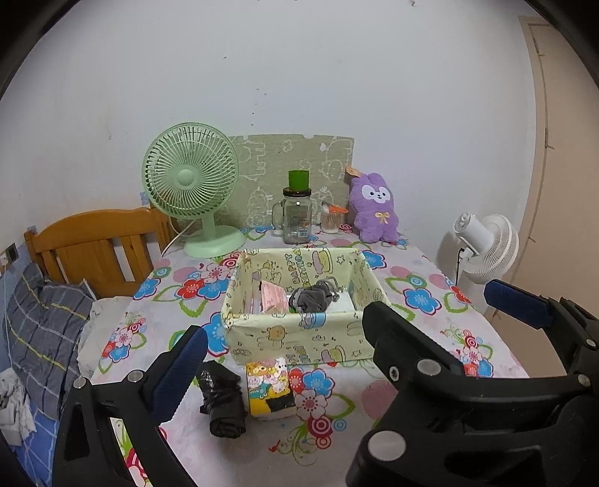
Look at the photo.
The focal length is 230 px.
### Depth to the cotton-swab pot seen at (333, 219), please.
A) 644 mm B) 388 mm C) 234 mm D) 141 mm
A

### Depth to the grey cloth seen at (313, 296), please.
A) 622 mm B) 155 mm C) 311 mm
C

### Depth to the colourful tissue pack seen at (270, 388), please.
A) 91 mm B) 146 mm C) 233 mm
C

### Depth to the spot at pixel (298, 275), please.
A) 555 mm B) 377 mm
B

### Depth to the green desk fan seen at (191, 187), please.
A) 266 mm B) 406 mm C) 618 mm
B

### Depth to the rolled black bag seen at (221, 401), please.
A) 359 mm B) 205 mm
B

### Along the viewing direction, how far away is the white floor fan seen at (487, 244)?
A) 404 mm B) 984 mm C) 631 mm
C

